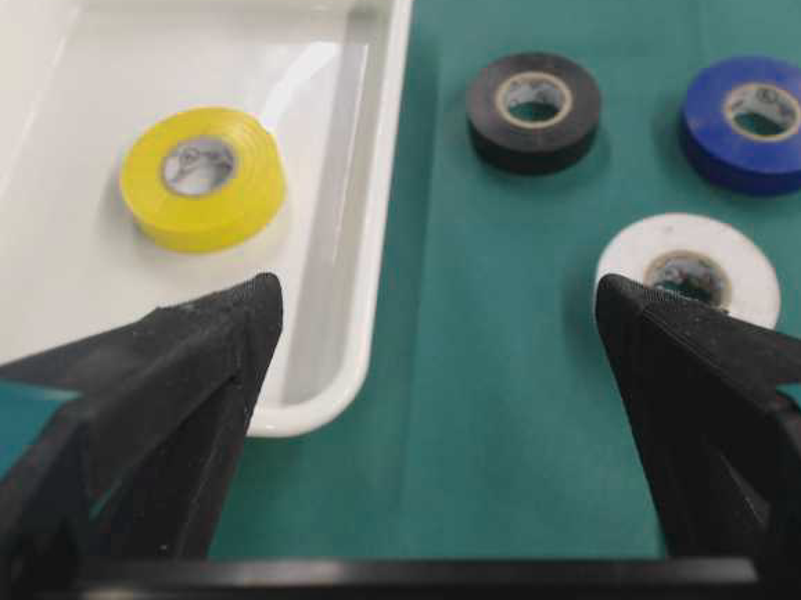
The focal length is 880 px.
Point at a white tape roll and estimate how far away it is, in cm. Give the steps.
Location: (688, 254)
Endpoints: (613, 240), (778, 283)
Apparent size = √((778 - 613)² + (283 - 240)²) = 171 px
Real size ≈ 7.2 cm
Distance from the camera = focal length · real size / apparent size = 880 · 7.2 / 171 = 37.1 cm
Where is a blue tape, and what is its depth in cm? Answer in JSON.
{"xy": [737, 160], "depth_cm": 41.3}
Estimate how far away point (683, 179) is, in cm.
43.1
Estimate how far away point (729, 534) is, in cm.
12.3
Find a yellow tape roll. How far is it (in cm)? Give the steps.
Location: (201, 178)
Endpoints: (124, 199), (279, 161)
Apparent size = √((279 - 124)² + (199 - 161)²) = 160 px
Real size ≈ 7.3 cm
Distance from the camera = focal length · real size / apparent size = 880 · 7.3 / 160 = 40.1 cm
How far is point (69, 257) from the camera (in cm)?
41.9
